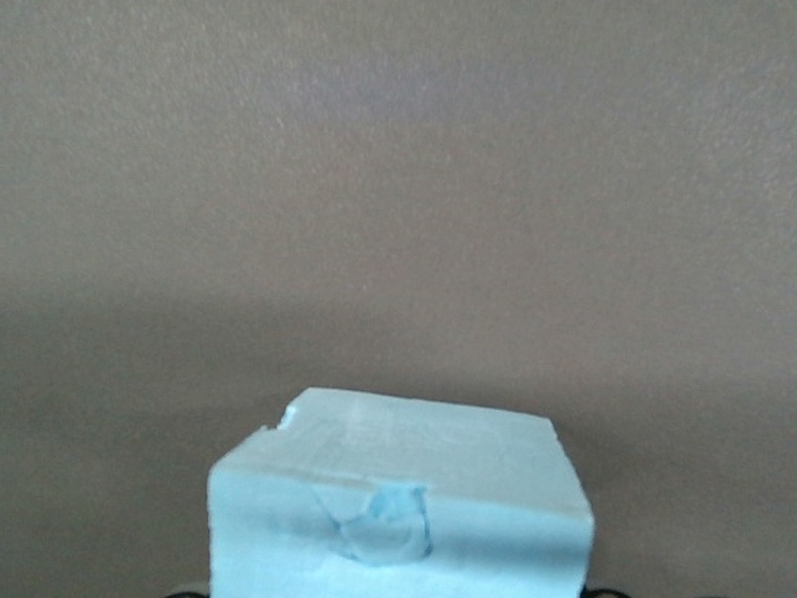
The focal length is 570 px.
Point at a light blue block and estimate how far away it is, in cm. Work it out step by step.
Position in the image: (402, 540)
Edge pixels: (211, 544), (589, 544)
Size in the image = 589 - 211 = 378 px
True size ~ 6.1 cm
Depth = focal length * true size / size in the image = 570 * 6.1 / 378 = 9.2 cm
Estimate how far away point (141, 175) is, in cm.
13.5
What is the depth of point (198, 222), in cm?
13.6
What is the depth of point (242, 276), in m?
0.138
